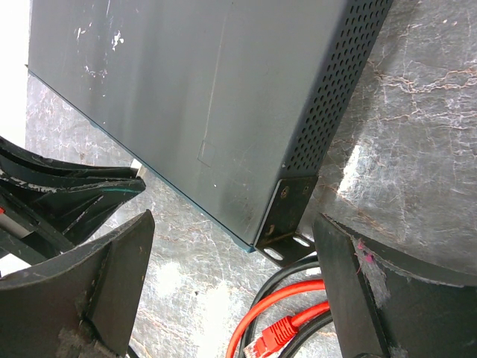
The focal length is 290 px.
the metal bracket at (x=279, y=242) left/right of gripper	right
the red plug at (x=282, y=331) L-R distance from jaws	right 3.0 centimetres
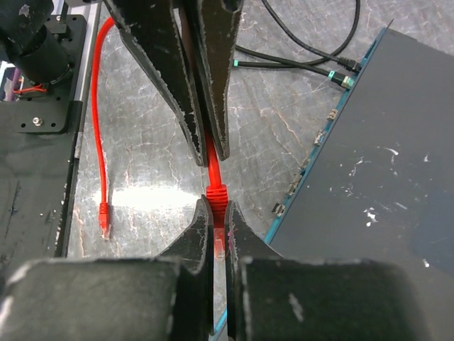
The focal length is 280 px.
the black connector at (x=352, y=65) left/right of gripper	right
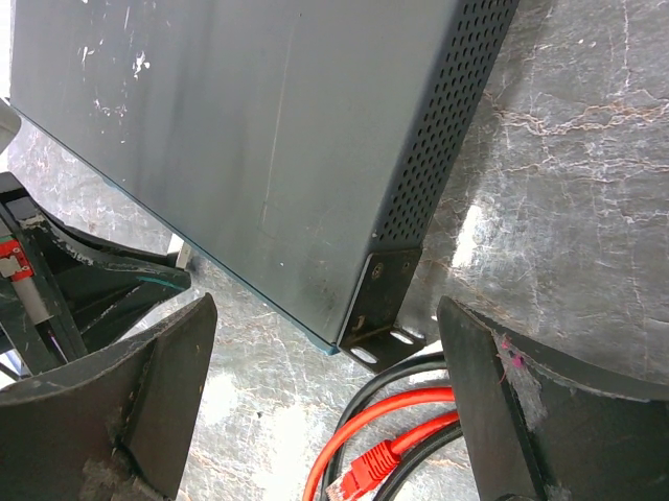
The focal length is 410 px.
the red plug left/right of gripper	right
